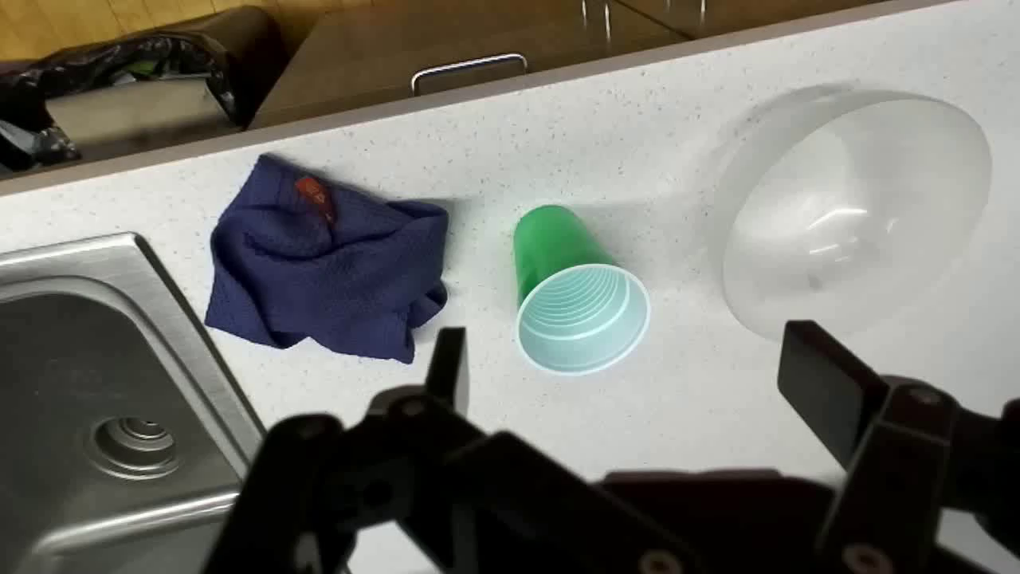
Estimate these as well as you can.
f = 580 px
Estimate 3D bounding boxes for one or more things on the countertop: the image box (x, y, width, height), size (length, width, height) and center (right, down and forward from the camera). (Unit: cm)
- blue cloth: [206, 155, 242, 209], [16.5, 13.7, 5.8], [-12.8, -1.3, 43.4] cm
- green plastic cup: [514, 206, 136, 169], [9.3, 8.8, 11.9], [3.9, -0.6, 43.2] cm

